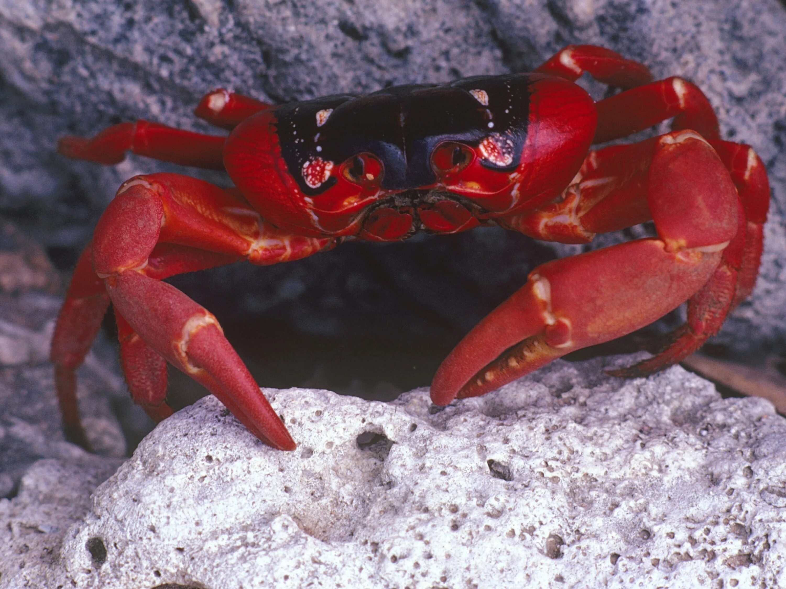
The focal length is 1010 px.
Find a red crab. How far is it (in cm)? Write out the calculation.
Location: (431, 194)
Edges: (79, 260), (762, 183)
Size in the image = √((762 - 79)² + (260 - 183)²) = 687 px
Actual size ≈ 18.5 cm
Depth = focal length × actual size / size in the image = 1010 × 18.5 / 687 = 27.2 cm
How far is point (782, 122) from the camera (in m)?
0.328
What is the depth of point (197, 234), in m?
0.283
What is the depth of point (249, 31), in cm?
32.2
